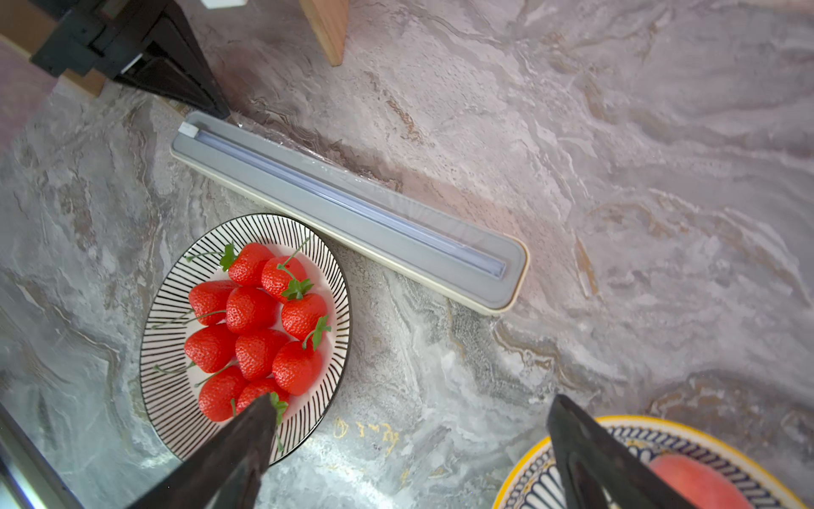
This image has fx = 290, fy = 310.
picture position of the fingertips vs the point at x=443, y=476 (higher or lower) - higher
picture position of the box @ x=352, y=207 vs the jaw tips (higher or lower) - higher
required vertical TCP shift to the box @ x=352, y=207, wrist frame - 1.3 cm up
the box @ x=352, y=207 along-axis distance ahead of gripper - 16.0 cm
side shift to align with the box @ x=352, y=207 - 4.7 cm left
